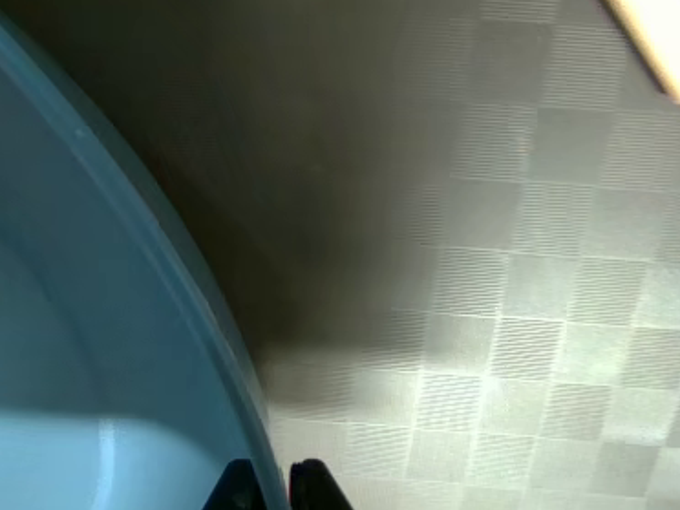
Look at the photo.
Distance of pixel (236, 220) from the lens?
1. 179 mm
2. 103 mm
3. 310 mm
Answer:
2
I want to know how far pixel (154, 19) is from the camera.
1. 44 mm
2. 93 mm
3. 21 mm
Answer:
2
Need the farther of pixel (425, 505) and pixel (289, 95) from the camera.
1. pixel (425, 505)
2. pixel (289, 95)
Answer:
1
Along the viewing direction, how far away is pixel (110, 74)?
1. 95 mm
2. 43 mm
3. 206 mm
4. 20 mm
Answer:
1
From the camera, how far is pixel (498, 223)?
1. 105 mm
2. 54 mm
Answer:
1
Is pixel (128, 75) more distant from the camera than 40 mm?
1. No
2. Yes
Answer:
2
